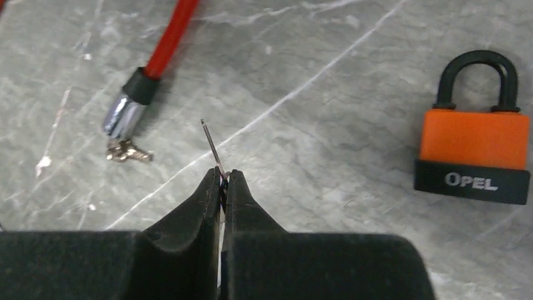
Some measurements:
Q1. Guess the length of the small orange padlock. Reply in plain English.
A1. That's around 7.2 centimeters.

